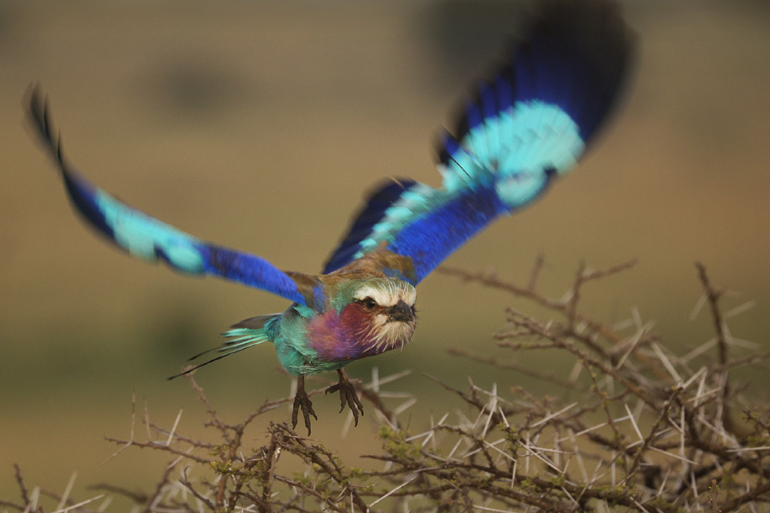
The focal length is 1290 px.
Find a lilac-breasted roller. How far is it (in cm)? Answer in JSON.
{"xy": [407, 212], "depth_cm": 92.9}
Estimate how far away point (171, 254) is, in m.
0.742
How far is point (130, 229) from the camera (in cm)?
74.8
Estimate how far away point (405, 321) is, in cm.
75.2
